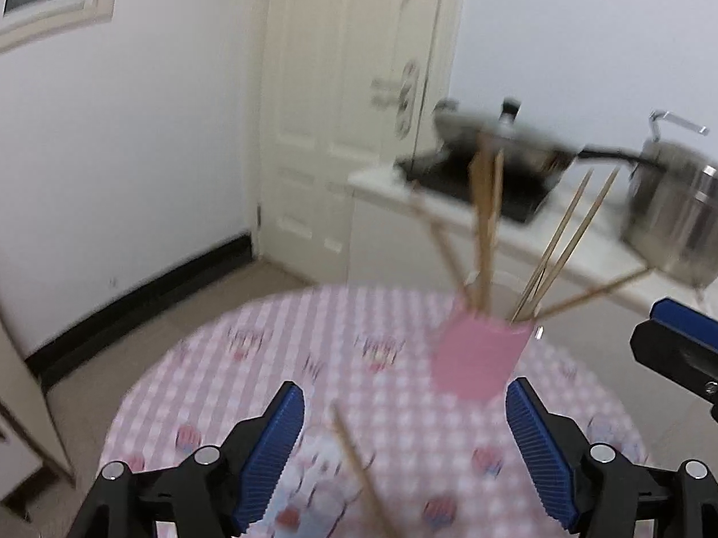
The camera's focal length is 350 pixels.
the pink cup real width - 8 cm.
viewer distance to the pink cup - 31 cm.
